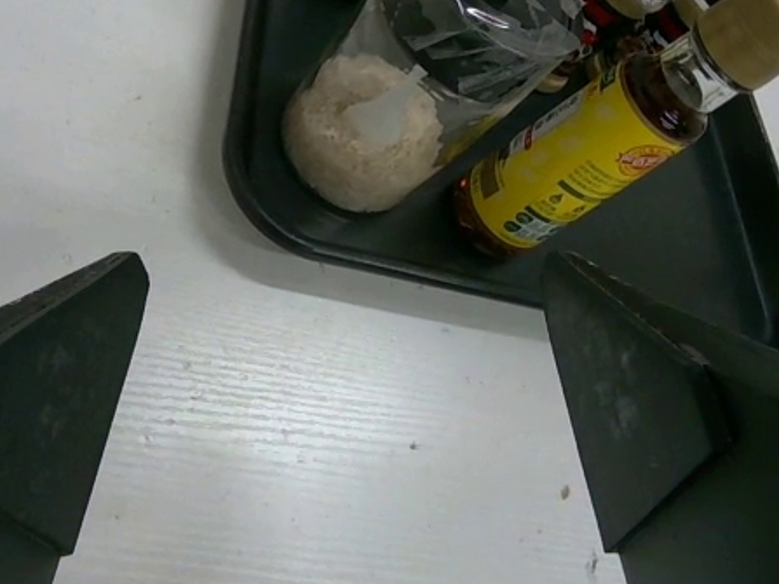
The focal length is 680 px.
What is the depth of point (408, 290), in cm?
27.3
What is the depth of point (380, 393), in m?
0.248
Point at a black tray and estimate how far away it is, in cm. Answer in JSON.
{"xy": [701, 234], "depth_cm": 38.7}
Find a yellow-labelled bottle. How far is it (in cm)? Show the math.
Pixel: (643, 112)
Opposite edges: (608, 70), (668, 158)
Size in pixels = √((668 - 608)² + (158 - 70)²) = 107 px
True size ≈ 3.6 cm
Distance from the camera = focal length · true size / size in pixels = 680 · 3.6 / 107 = 22.9 cm
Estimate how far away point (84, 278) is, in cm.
12.7
